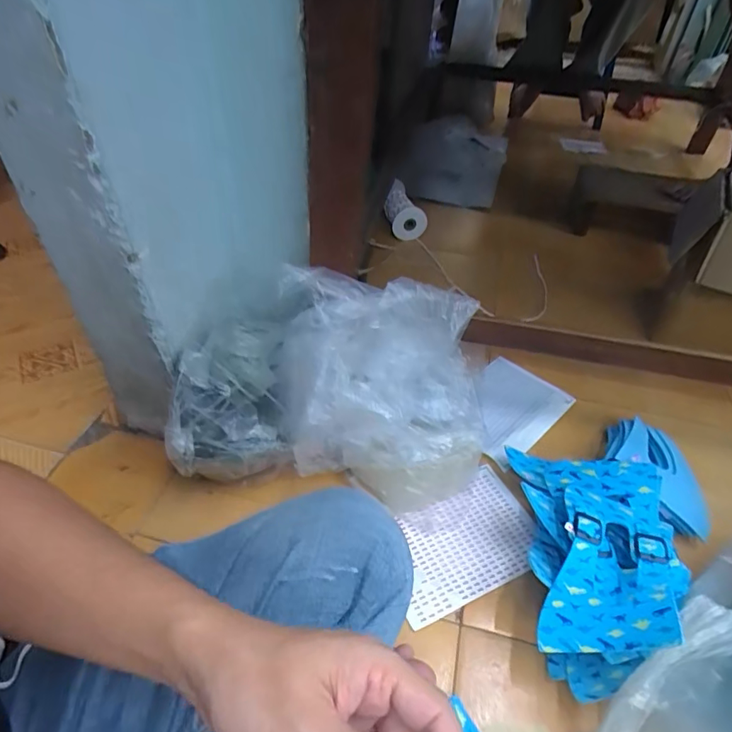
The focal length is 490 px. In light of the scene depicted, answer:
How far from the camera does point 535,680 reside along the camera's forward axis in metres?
0.509

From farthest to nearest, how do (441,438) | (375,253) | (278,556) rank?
(375,253), (441,438), (278,556)

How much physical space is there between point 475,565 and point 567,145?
1418 millimetres

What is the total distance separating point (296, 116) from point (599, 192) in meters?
0.879

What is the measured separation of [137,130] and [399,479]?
27.43 inches

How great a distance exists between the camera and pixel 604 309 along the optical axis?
3.378 feet

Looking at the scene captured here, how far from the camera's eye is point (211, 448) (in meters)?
0.579

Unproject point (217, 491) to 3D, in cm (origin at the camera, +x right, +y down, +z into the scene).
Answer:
(-19.9, 16.8, 65.3)

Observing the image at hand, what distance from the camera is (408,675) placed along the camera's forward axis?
0.728 feet

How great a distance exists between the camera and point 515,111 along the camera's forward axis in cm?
184.6

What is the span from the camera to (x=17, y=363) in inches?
32.09

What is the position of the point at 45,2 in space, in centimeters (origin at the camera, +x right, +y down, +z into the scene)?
(-22.4, -25.4, 34.2)

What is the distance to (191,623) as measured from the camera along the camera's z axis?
0.237 metres

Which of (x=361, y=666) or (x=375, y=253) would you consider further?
(x=375, y=253)

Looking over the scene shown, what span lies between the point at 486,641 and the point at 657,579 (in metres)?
0.187

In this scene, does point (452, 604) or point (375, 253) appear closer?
point (452, 604)

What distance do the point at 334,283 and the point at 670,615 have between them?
1.512ft

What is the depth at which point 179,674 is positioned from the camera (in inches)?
9.07

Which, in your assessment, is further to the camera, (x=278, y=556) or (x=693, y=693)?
(x=693, y=693)

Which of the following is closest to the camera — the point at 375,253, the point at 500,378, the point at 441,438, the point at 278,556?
the point at 278,556

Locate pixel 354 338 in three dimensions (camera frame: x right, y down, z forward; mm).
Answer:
(-14, -34, 602)

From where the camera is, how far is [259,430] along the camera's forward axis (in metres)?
0.606

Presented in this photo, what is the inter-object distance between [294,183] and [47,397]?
0.514 m
